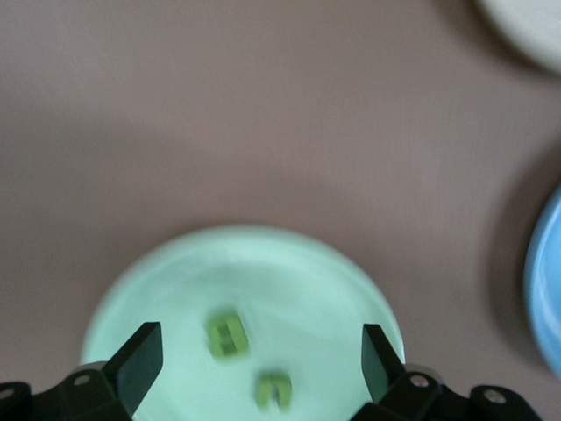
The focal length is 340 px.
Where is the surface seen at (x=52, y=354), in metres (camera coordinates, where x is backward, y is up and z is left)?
(-0.226, -0.094, 0.155)

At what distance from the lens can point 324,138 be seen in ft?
0.698

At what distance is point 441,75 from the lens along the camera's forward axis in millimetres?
210

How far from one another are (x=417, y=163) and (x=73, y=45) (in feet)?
0.721

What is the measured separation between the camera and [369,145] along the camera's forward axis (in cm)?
21.5

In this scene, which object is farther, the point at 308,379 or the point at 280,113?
the point at 308,379

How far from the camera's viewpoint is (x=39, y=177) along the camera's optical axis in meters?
0.207

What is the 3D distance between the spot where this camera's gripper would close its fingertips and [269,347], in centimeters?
7.0

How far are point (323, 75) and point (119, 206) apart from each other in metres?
0.150

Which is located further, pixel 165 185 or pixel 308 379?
pixel 308 379

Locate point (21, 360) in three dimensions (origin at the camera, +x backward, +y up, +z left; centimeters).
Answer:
(-22.6, -9.8, 17.5)

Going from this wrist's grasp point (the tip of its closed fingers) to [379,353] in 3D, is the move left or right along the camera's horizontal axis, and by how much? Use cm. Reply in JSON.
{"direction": "right", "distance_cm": 4.6}

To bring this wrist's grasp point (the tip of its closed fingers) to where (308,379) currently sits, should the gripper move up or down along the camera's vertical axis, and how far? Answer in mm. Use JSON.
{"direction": "down", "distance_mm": 52}

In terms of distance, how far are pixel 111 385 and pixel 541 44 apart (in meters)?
0.273

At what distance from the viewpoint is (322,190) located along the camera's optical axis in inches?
8.59

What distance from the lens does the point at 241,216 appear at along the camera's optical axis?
21.8 centimetres

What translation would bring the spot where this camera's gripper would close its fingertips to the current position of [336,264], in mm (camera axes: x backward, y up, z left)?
(-36, 33, -41)

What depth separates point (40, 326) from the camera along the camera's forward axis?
8.76 inches

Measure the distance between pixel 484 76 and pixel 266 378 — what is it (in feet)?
0.793

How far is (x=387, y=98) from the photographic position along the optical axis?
21.1 cm

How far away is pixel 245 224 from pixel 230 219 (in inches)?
0.41

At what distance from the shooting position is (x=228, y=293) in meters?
0.220

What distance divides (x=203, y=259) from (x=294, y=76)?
0.404 ft

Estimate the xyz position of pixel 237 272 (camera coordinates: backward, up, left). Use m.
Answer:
(-0.216, -0.037, 0.029)

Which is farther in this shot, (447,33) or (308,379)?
(308,379)
